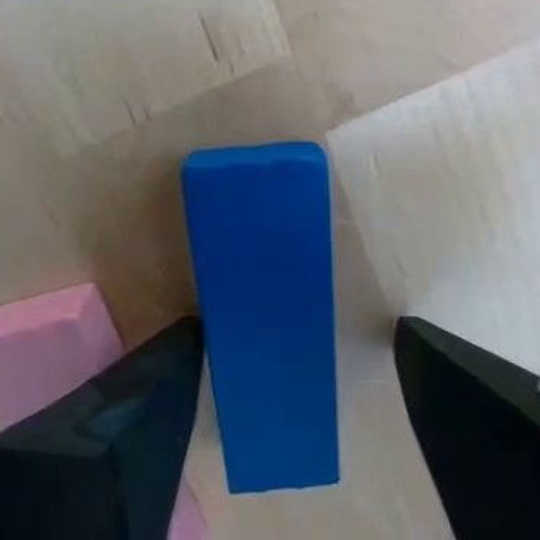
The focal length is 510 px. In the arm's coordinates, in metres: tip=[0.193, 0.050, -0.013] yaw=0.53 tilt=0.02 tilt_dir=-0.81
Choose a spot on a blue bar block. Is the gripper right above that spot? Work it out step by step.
Blue bar block: pixel (259, 305)
Spot straight below the gripper: (301, 343)
Gap right in the picture ≈ -0.009 m
Gap up in the picture ≈ 0.018 m
Picture right, in the arm's axes = (cos(yaw), sin(yaw)) = (cos(0.53), sin(0.53)) = (0.863, 0.506)
Picture up, in the arm's axes = (-sin(yaw), cos(yaw)) = (-0.506, 0.863)
Move = gap right · picture right + gap up · picture up = -0.009 · (0.863, 0.506) + 0.018 · (-0.506, 0.863) = (-0.017, 0.011) m
Target = tip + move = (0.193, 0.050) + (-0.017, 0.011) = (0.176, 0.061) m
Distance to move = √((-0.017)² + 0.011²) = 0.02025 m
Lined up (within 0.02 m)? 0.02025 ≥ 0.02, so no
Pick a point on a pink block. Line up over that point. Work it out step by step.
Pink block: pixel (38, 354)
Spot straight below the gripper: (301, 343)
Gap right in the picture ≈ -0.049 m
Gap up in the picture ≈ 0.007 m, ignoring height (the point only appears below the landing spot because of the viewpoint)
Picture right, in the arm's axes = (cos(yaw), sin(yaw)) = (cos(0.53), sin(0.53)) = (0.863, 0.506)
Picture up, in the arm's axes = (-sin(yaw), cos(yaw)) = (-0.506, 0.863)
Move = gap right · picture right + gap up · picture up = -0.049 · (0.863, 0.506) + 0.007 · (-0.506, 0.863) = (-0.046, -0.019) m
Target = tip + move = (0.193, 0.050) + (-0.046, -0.019) = (0.147, 0.031) m
Distance to move = √((-0.046)² + (-0.019)²) = 0.050 m
Lined up before the move (within 0.02 m)? 0.050 ≥ 0.02, so no
